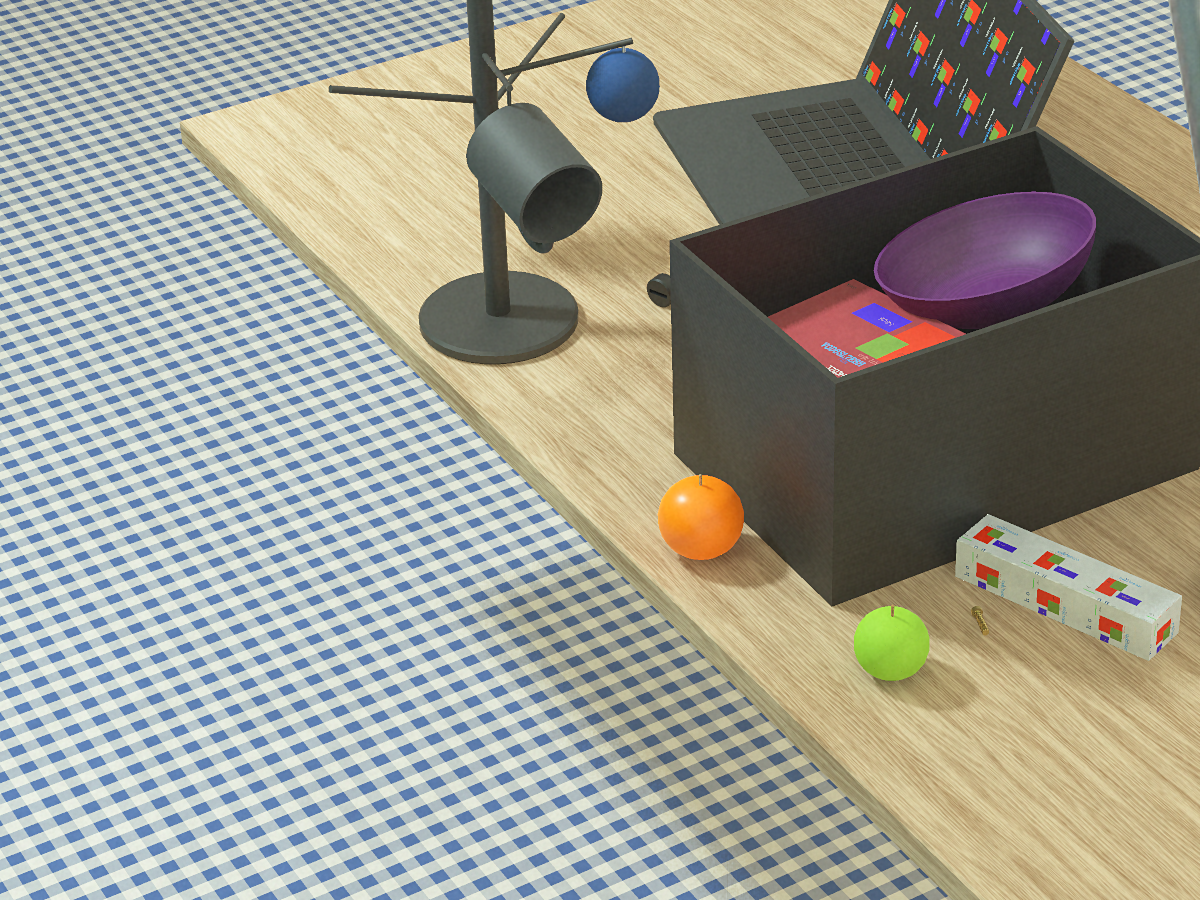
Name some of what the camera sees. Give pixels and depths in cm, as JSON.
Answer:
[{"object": "ball", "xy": [622, 85], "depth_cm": 262.1}, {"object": "bolt", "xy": [980, 619], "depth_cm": 239.9}]

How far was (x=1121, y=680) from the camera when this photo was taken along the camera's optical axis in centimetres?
234.0

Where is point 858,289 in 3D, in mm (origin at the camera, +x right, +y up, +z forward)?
(224, 139, 2559)

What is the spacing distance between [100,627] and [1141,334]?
1.71 meters

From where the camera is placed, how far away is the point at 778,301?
101.70 inches

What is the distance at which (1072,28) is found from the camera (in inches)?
198.08

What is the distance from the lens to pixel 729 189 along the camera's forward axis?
2.98 metres

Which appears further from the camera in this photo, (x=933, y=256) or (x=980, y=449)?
(x=933, y=256)

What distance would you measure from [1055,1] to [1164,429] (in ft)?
8.92

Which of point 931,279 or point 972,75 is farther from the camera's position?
point 972,75

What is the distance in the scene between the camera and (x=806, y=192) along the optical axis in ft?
9.76

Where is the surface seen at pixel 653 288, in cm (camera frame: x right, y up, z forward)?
(5.1, 15.4, 281.7)

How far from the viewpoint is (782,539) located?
247.6 centimetres

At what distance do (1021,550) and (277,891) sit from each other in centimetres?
122.5

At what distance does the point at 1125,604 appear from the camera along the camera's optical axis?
2357 millimetres

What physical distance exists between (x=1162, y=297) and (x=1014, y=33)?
0.53 m

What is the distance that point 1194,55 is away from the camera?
2.17 meters

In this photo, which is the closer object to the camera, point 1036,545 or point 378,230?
point 1036,545
